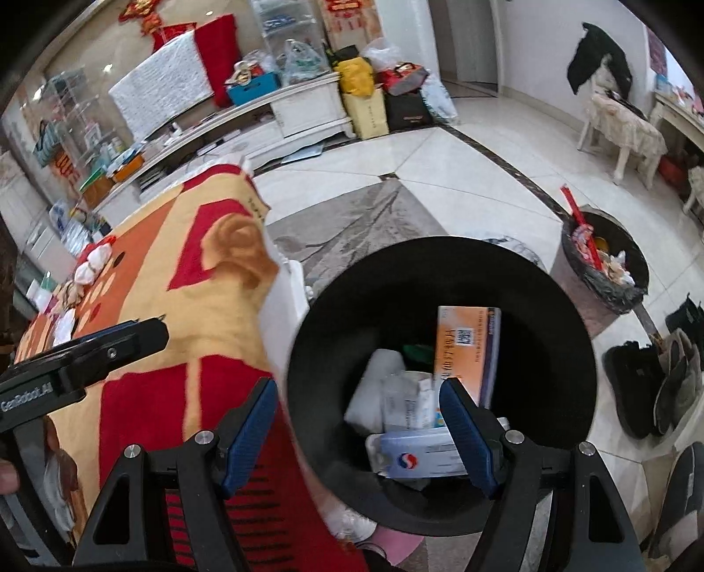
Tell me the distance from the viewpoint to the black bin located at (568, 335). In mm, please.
148mm, roughly.
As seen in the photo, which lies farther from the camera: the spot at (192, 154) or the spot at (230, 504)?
The spot at (192, 154) lies farther out.
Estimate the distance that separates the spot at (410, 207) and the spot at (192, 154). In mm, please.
The distance is about 1527mm.
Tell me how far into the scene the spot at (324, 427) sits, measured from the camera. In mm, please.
The camera is 175mm from the spot at (324, 427).
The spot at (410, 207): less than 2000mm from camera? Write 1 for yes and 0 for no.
1
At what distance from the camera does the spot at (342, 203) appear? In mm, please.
It's roughly 1085mm from the lens.
